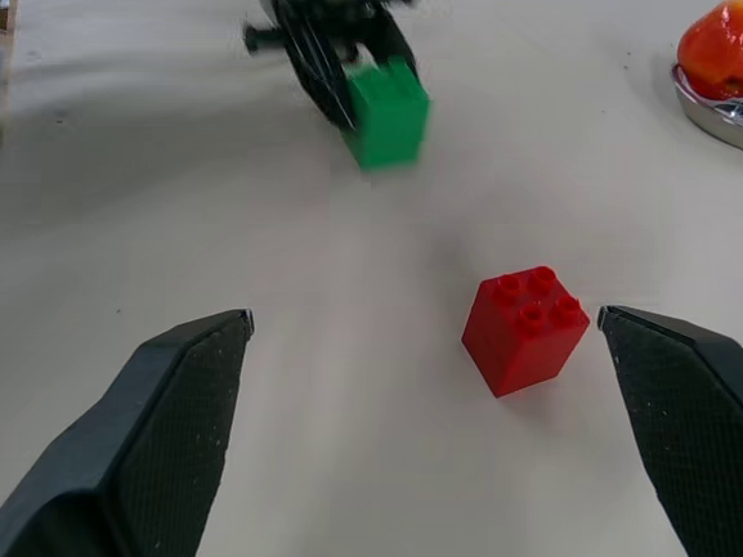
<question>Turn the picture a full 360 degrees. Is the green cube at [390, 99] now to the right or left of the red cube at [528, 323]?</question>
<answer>left</answer>
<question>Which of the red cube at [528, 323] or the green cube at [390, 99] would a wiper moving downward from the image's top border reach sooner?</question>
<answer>the green cube</answer>
